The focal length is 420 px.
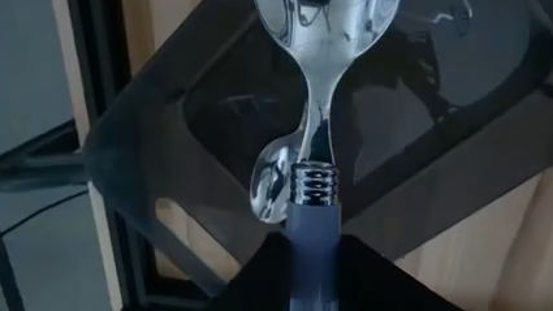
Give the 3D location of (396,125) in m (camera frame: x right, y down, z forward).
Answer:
(0.065, -0.016, 0.229)

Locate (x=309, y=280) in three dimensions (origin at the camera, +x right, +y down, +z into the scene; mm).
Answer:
(7, 28, 93)

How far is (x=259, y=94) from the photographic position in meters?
0.235

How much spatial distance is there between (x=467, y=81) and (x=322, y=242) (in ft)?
0.525

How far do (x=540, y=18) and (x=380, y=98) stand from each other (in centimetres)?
8.2

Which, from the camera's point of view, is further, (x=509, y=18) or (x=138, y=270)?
(x=138, y=270)

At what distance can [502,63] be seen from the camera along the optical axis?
0.210 metres

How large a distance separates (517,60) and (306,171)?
16.5 centimetres

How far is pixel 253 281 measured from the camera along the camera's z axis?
0.244 feet

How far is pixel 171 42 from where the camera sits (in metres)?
0.160

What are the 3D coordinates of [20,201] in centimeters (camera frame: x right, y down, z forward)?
(-80.7, 14.4, 132.1)

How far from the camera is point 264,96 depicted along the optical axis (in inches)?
9.22

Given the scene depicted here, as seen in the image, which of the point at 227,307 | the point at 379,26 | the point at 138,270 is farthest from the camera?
the point at 138,270

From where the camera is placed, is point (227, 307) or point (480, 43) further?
point (480, 43)

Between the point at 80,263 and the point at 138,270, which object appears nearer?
the point at 138,270

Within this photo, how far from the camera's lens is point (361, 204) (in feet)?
0.818

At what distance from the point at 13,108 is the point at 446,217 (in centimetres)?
128.8

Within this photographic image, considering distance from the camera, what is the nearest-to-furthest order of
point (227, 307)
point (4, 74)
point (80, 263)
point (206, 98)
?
point (227, 307)
point (206, 98)
point (4, 74)
point (80, 263)

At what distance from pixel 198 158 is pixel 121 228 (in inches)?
2.73

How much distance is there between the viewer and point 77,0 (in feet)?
0.715

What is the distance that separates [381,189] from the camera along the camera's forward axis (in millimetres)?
244

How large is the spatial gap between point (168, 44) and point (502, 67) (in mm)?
161

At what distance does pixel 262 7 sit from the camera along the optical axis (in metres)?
0.095
